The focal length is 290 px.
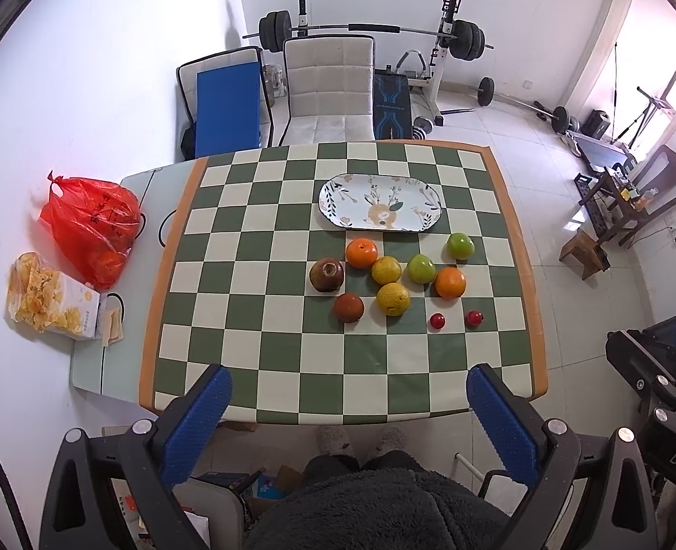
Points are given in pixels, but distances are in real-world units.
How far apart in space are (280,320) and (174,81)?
1235 mm

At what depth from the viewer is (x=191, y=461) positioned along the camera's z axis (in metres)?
0.076

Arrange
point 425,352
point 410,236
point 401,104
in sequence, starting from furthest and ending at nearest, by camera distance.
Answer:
point 401,104
point 410,236
point 425,352

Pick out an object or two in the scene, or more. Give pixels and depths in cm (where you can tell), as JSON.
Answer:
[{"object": "oval flower-patterned plate", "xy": [341, 189], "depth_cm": 65.1}, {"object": "red plastic bag", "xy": [89, 222]}]

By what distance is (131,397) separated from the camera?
472 mm

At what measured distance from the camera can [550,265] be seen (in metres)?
1.361

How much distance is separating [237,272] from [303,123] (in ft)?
3.155

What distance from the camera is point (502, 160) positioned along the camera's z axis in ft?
5.607

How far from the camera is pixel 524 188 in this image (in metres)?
1.599

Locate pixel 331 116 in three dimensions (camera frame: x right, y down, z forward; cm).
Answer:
(-3.7, -76.8, 123.9)

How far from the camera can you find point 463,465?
3.158 feet

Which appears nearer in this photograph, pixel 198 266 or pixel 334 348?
pixel 334 348

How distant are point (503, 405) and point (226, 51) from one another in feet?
4.767

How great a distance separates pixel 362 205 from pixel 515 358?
18.68 inches

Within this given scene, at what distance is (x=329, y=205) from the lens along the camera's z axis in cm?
63.1

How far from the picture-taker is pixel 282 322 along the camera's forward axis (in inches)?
21.24

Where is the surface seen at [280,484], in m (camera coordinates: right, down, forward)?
(-0.239, 0.832, 0.902)

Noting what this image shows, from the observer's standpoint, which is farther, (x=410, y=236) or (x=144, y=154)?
(x=144, y=154)
